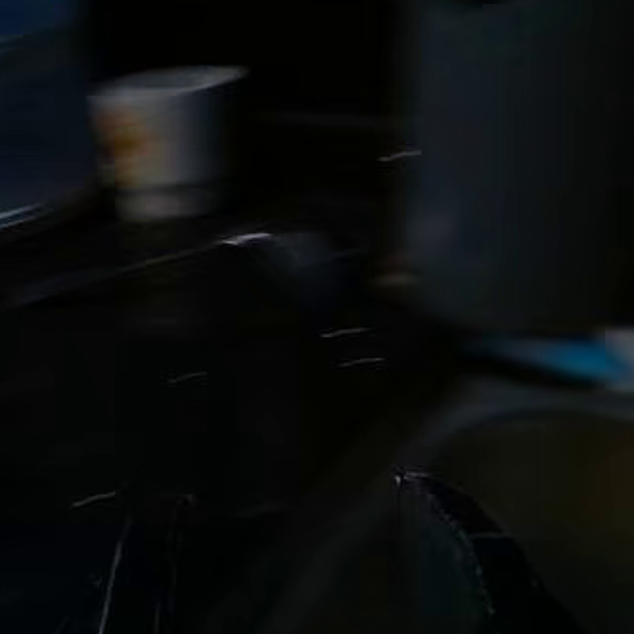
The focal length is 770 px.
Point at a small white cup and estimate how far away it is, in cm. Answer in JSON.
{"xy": [163, 119], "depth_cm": 48.3}
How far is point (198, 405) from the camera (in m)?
0.333
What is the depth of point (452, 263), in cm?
35.1
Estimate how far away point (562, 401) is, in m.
0.340
